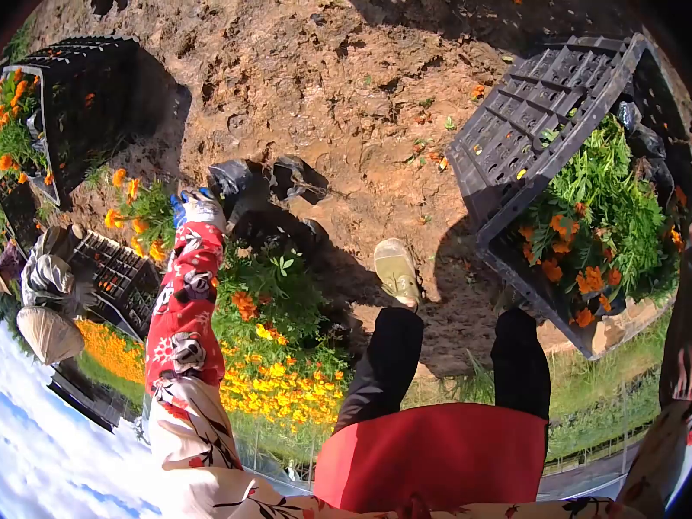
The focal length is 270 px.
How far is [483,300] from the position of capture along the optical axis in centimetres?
67.3

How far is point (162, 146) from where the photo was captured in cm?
49.2

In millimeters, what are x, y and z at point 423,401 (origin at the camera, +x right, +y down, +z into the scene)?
(367, 642, 1057)

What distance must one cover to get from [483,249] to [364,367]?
0.386m

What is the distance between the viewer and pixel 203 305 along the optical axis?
0.301m

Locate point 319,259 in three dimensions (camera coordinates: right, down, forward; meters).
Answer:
(-0.062, 0.001, 0.618)

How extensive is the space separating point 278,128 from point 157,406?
0.482 meters

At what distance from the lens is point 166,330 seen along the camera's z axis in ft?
0.793

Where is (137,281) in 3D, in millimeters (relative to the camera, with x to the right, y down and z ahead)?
(-804, 72, 793)

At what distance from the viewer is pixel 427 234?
1.853ft

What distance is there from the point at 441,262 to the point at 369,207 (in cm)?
22.2

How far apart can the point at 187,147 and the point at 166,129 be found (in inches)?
3.20

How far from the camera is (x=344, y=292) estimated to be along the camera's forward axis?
75.8 cm

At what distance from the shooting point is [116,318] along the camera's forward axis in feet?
2.885

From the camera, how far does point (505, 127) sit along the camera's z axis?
0.276 m

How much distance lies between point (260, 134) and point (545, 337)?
41.05 inches

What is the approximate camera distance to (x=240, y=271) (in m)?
0.508

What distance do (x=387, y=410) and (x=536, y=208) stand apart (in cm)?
46.7
